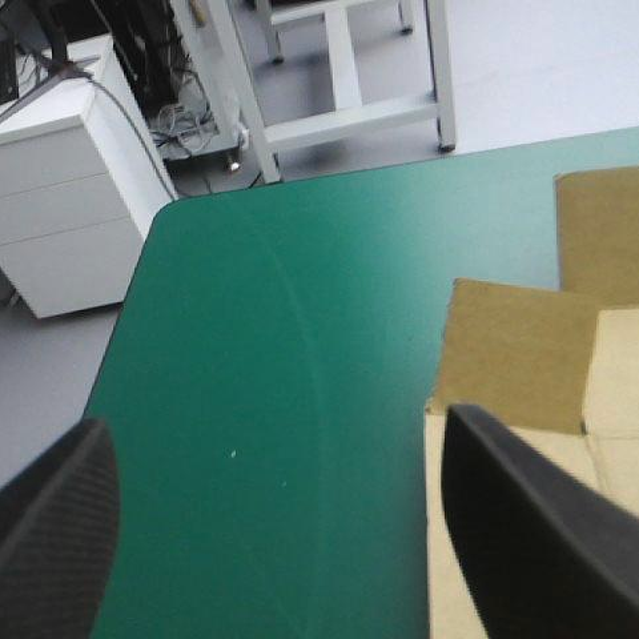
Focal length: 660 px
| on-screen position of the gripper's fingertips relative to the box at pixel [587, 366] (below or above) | below |
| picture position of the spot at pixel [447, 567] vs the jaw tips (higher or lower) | lower |
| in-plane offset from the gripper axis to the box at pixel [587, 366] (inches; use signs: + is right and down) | (+7, +4) |
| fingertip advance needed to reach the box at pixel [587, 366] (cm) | 25 |
